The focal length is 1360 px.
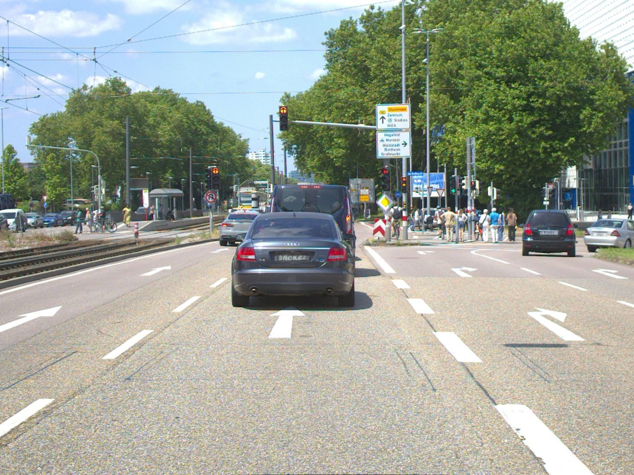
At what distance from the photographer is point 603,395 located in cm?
1103

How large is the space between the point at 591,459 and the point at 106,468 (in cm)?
288

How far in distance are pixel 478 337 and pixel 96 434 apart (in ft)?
24.8

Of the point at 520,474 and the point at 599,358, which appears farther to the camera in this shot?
the point at 599,358

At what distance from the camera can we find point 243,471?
308 inches

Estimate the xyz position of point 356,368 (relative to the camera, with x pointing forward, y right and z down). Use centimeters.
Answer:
(1288, 38, 124)

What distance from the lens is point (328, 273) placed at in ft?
63.8

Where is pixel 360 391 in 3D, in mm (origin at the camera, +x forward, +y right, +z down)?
(11208, 360, 1261)

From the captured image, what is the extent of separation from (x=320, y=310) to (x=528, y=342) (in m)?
4.77

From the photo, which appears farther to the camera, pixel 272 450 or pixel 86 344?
pixel 86 344

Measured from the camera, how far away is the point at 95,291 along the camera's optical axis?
23905 millimetres

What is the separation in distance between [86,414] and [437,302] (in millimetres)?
12172

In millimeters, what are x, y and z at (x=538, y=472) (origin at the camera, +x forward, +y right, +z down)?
(7814, 1277, 1349)

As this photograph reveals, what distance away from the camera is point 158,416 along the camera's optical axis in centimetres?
982

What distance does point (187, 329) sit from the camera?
1658 centimetres

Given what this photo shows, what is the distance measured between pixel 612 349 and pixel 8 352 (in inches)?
254

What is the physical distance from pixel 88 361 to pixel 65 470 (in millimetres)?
5531

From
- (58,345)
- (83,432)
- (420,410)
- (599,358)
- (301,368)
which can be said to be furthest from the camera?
(58,345)

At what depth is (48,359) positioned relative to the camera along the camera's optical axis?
1350cm

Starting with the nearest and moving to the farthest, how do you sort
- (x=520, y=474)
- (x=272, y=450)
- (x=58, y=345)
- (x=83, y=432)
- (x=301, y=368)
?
(x=520, y=474)
(x=272, y=450)
(x=83, y=432)
(x=301, y=368)
(x=58, y=345)

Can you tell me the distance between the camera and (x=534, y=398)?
10725 mm

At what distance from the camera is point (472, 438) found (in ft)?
29.1

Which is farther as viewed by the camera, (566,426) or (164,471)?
(566,426)
